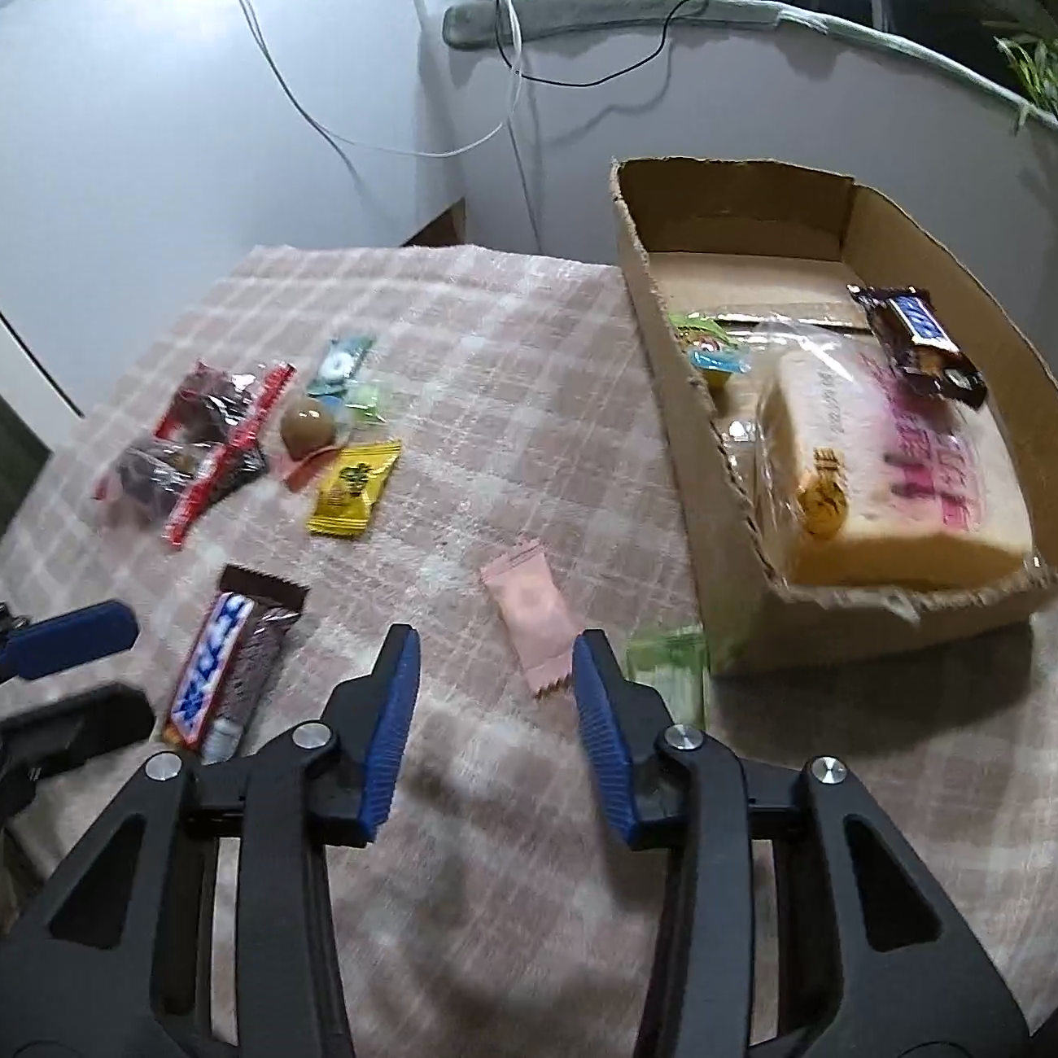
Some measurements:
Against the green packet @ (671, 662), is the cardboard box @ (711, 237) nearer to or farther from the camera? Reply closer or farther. farther
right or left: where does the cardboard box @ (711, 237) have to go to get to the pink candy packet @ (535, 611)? left
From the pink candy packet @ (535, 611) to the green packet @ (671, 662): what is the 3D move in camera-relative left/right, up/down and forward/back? 4.0 cm right, 1.4 cm down, 1.6 cm back
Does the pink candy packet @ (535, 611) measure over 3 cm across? no
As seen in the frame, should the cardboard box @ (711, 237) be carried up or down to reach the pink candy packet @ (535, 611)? down
